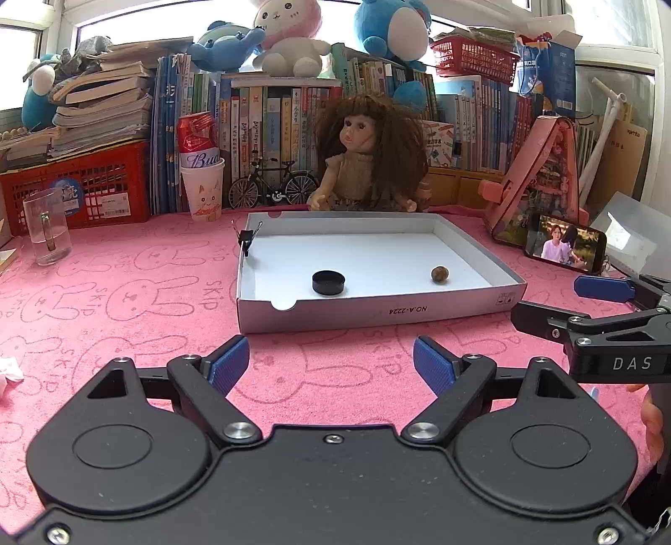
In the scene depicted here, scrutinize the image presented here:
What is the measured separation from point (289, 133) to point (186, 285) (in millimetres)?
379

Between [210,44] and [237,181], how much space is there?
29.1 centimetres

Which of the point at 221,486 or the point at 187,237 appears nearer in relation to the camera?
the point at 221,486

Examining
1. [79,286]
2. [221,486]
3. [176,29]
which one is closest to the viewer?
[221,486]

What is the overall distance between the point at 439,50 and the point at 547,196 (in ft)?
1.47

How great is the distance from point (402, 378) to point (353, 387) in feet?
0.13

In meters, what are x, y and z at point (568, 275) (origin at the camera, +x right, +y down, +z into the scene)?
(0.385, 0.019, 0.408)

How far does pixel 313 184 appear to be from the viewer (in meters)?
0.58

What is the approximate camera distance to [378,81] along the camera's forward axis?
22.50 inches

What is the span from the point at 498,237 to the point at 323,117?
371 mm

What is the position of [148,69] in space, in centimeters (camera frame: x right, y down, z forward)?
(-33.6, -35.4, 41.1)

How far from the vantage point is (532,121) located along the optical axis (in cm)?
62.9

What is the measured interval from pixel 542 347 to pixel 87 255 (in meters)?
0.59

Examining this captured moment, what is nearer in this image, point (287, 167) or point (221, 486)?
point (221, 486)

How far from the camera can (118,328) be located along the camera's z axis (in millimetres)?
238

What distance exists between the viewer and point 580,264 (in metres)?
0.42

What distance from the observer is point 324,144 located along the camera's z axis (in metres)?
0.52

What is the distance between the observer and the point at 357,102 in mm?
452

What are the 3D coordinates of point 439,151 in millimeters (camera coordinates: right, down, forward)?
(222, -238, 603)

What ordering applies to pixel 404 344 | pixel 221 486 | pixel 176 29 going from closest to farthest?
1. pixel 221 486
2. pixel 404 344
3. pixel 176 29

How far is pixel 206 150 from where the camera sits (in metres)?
0.44

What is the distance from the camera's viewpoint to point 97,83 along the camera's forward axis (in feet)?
1.18
